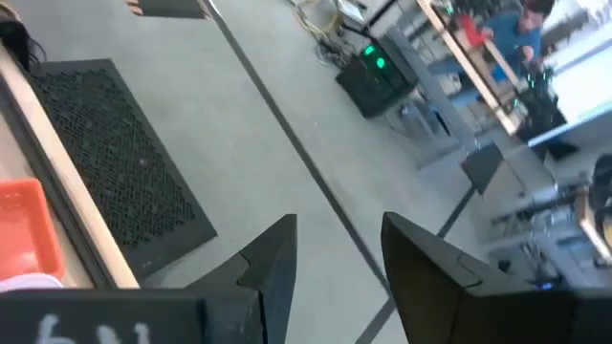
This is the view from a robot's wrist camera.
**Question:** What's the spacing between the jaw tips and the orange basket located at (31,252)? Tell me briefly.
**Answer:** Approximately 40.9 cm.

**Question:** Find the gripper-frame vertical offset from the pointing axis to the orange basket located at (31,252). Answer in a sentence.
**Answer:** Go 14.9 cm down.

